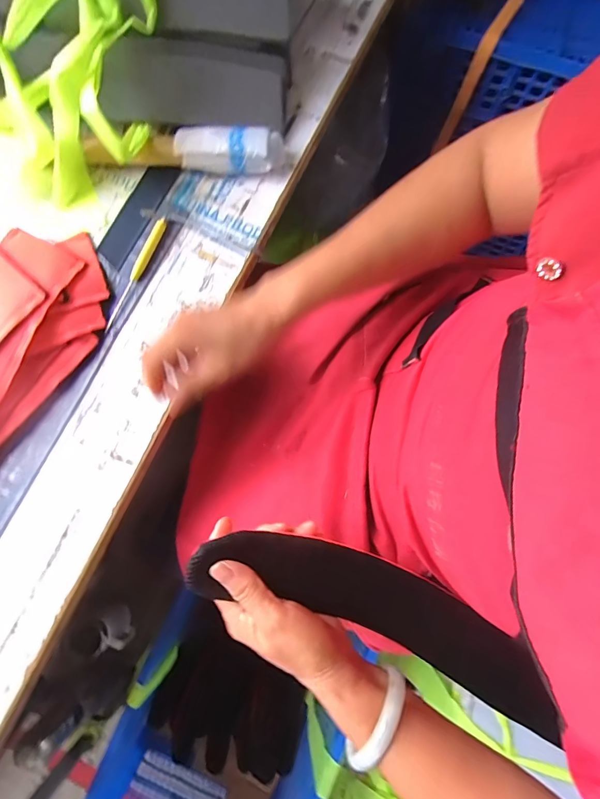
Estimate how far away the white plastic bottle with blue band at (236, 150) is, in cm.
44.0
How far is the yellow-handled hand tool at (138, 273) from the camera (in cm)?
42.4
